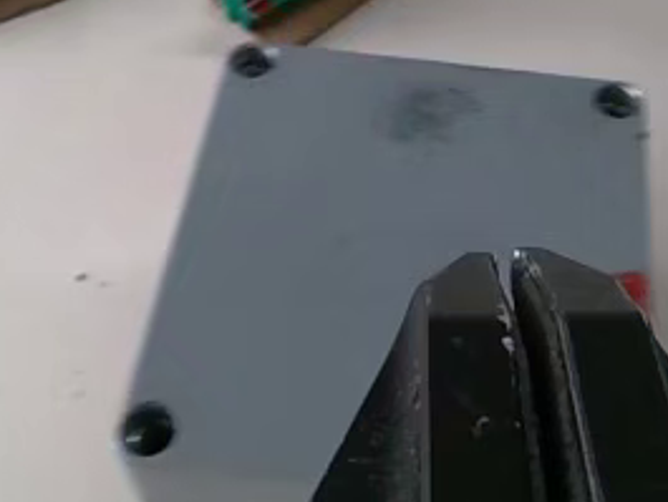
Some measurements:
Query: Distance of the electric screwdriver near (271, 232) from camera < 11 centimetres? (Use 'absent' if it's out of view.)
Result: absent
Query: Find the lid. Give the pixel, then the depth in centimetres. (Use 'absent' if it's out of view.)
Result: (417, 172), 15.7 centimetres
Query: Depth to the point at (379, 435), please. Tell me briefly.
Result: The point at (379, 435) has a depth from the camera of 7.0 centimetres.
